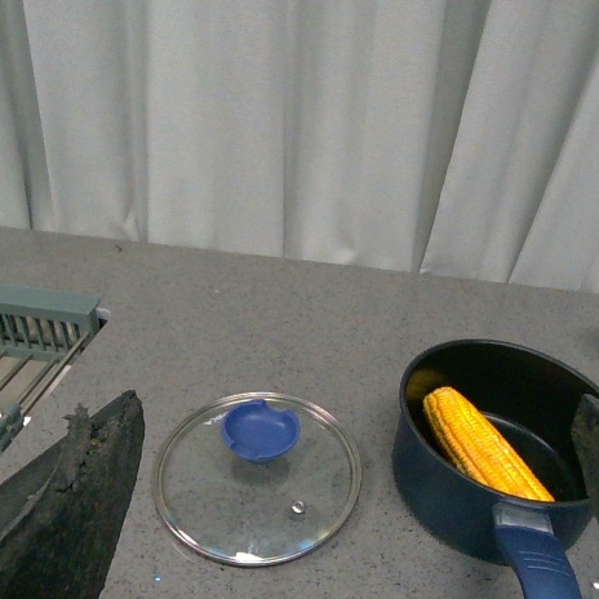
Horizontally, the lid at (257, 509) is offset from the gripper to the left.
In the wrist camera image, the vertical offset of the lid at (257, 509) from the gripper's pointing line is 256 millimetres down.
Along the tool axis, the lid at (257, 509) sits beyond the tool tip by 187 millimetres.
